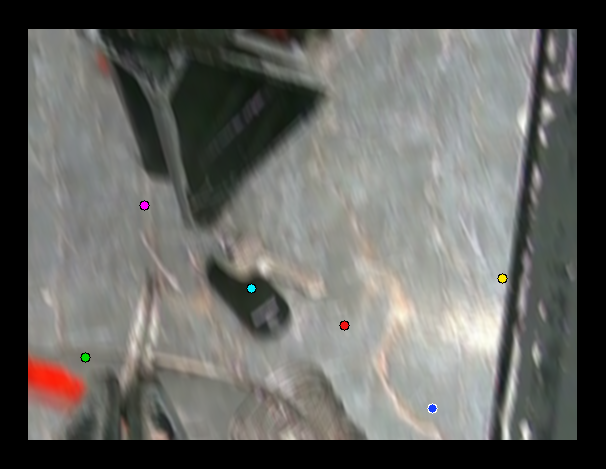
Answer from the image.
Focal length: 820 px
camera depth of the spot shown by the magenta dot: 0.404 meters
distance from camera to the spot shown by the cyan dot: 0.384 meters
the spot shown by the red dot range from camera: 0.380 meters
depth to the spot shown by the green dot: 0.374 meters
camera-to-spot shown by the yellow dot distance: 0.384 meters
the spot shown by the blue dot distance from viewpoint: 0.366 meters
